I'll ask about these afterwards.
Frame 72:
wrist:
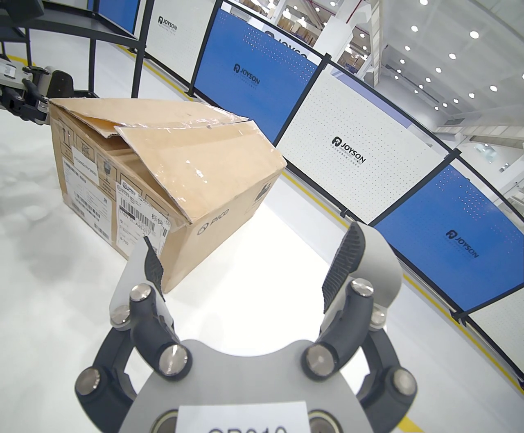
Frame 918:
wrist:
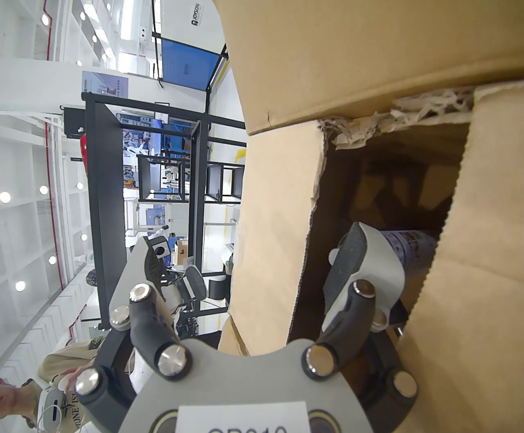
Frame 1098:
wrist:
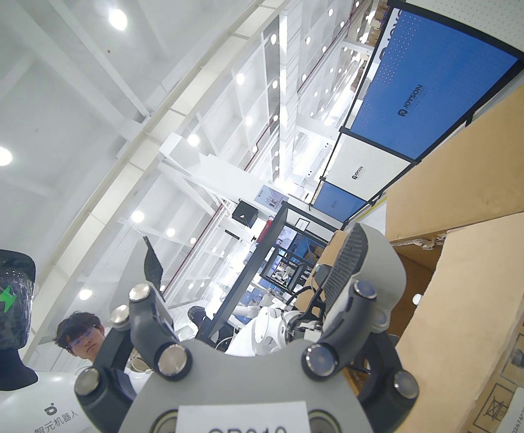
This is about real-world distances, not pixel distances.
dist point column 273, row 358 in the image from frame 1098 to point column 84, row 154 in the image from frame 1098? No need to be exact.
4.9 metres.
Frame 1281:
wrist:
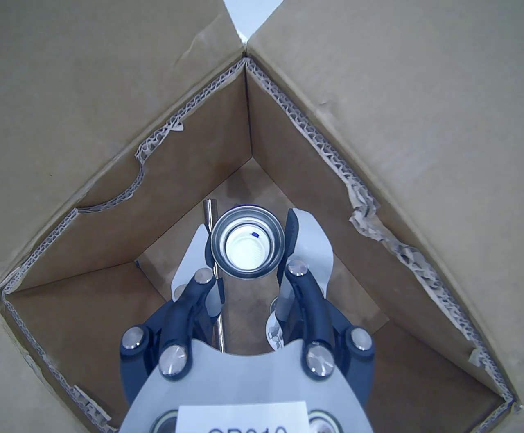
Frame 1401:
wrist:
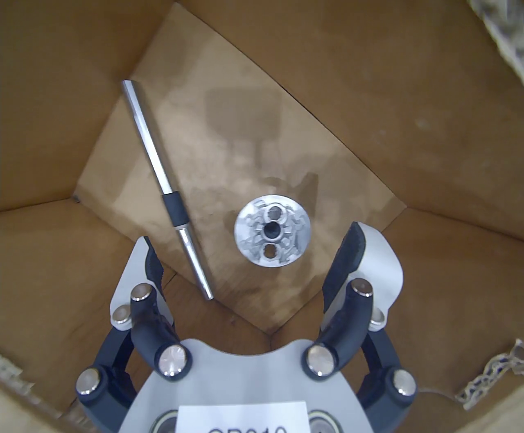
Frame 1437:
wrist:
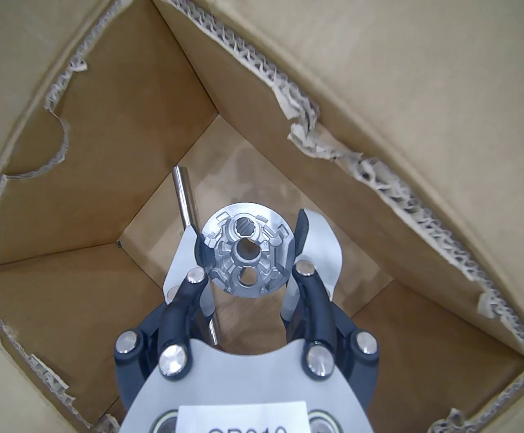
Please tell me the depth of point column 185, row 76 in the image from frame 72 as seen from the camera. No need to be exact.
2.7 metres.
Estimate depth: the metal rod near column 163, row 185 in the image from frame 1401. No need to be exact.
0.2 metres.
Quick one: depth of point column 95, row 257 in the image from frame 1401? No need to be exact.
0.2 metres.
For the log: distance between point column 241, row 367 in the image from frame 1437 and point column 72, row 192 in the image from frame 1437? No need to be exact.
0.2 metres.
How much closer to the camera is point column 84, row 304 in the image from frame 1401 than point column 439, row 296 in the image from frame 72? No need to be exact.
2.0 metres.
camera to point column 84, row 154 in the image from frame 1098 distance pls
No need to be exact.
3.6 metres.
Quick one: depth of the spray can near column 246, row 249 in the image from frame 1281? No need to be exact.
0.1 metres.
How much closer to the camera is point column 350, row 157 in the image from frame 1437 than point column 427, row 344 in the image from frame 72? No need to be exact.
1.4 metres.
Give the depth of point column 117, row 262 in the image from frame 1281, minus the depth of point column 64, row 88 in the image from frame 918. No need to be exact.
-2.6 metres.
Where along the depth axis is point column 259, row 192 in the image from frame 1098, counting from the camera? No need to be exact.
4.4 metres.
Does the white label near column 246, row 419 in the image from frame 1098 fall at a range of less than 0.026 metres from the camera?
No.
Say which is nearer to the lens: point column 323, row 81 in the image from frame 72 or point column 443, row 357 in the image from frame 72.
Point column 443, row 357 in the image from frame 72.
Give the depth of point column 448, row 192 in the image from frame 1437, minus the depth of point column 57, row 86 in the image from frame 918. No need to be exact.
-2.7 metres.
